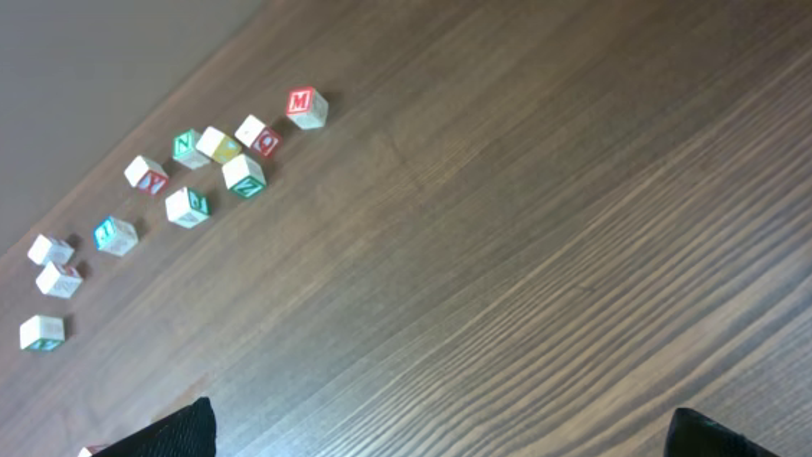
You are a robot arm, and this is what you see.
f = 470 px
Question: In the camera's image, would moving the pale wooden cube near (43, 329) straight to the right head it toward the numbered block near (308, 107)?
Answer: yes

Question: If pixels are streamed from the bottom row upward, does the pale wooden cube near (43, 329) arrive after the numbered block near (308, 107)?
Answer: no

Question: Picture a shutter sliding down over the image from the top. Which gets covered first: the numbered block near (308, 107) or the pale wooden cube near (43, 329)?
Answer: the numbered block

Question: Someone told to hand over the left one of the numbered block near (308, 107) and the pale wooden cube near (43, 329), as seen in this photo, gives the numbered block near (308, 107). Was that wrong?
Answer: yes

